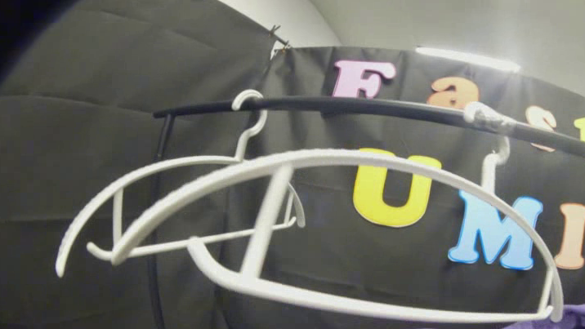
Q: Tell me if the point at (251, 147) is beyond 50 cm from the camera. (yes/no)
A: yes
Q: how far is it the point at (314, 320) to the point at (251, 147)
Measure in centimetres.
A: 86.5 cm
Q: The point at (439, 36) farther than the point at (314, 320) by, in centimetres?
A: 170.3 cm
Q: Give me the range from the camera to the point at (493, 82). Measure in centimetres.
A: 94.8 cm
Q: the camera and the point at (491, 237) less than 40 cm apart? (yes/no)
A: no
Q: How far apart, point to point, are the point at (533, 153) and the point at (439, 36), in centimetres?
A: 259.5 cm
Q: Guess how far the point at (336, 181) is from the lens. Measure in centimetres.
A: 100.2 cm
